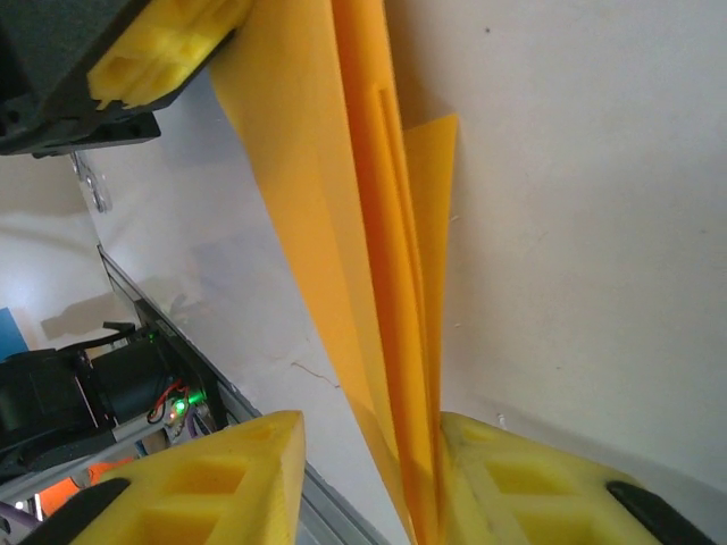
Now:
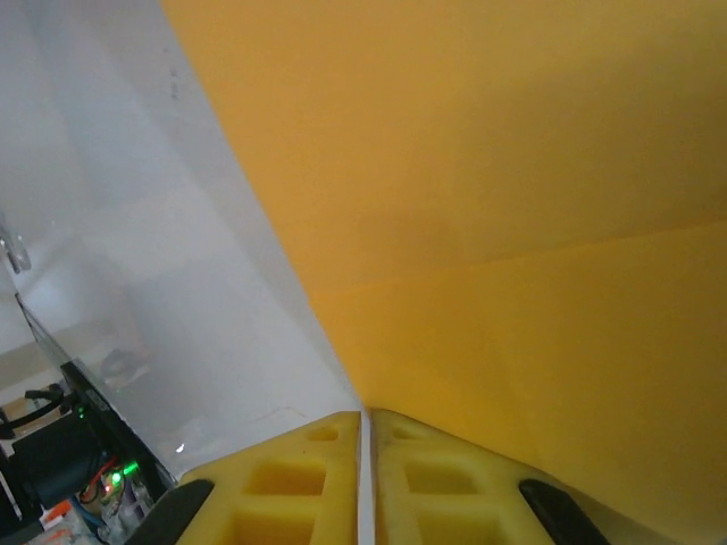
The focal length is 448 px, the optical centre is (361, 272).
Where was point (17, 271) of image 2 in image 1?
[101, 210]
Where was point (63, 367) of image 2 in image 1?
[136, 303]
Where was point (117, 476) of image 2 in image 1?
[181, 404]
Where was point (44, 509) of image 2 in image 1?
[117, 422]
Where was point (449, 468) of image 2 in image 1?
moved
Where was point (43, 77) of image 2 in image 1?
out of view
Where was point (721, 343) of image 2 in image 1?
out of view
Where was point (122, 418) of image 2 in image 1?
[187, 342]
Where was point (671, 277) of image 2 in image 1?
out of view
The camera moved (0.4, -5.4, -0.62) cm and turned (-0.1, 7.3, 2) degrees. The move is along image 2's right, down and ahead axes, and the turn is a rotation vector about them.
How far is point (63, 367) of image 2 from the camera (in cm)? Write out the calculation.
Match in image 1: (136, 303)
Lens distortion: small
With the camera's turn undone = (136, 303) rotated by (0.1, -7.3, -2) degrees = (61, 314)
Parallax in y = 314 - 367 = -53 px
Pixels from centre = 314 - 272 = 42 px
Depth = (focal length × move down - pixels from centre × move ahead) / parallax = (448 × (-5.4) - 42 × (-0.62)) / (-53) = (-2419.2 - (-26.04)) / (-53) = -2393.16 / (-53) = 45.2 cm
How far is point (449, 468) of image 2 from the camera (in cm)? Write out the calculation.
Match in image 1: it moved, so can't triangulate
Estimated depth ≈ 7.2 cm
